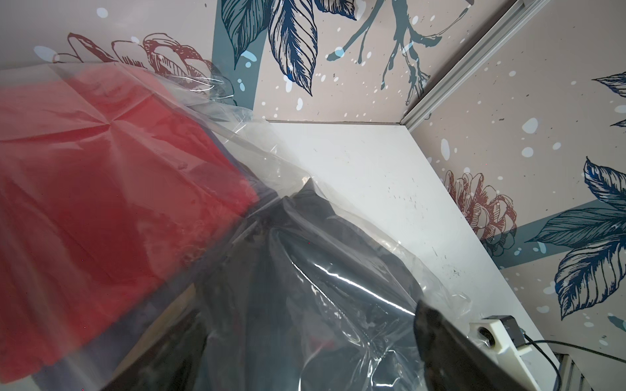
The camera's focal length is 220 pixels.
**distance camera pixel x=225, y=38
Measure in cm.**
34.6 cm

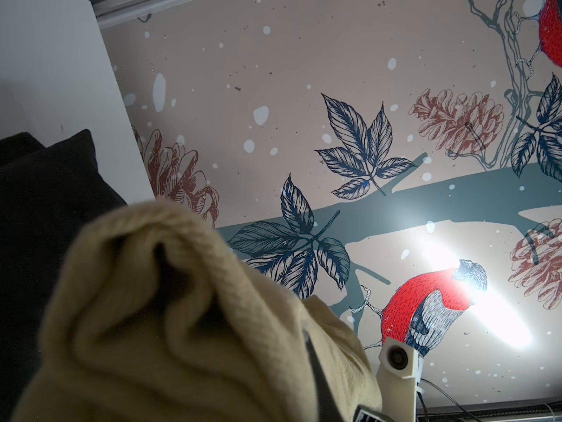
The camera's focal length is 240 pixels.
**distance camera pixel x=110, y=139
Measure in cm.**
37.2 cm

